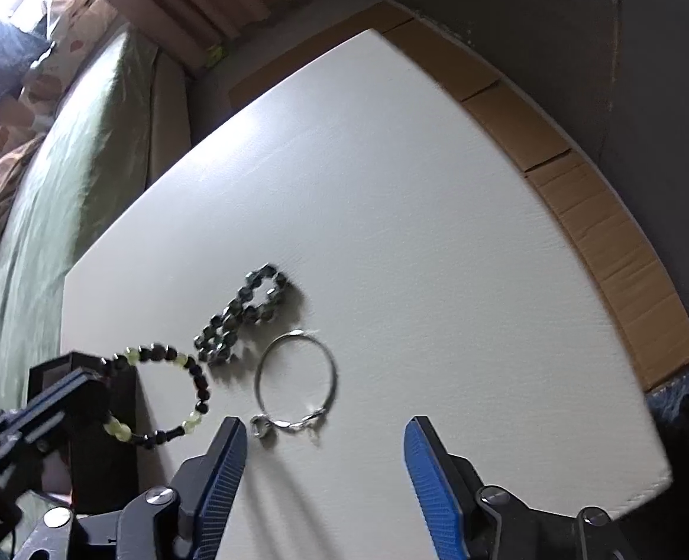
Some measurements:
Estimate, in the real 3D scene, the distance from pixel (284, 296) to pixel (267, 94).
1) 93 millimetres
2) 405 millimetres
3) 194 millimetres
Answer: 3
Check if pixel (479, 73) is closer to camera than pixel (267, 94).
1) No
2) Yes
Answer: 1
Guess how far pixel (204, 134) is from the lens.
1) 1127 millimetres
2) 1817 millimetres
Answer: 1
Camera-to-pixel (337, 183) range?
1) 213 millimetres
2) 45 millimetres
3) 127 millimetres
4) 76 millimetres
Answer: 1
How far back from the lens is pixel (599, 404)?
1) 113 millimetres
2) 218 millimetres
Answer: 1
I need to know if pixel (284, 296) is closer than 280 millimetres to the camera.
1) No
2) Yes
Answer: 2
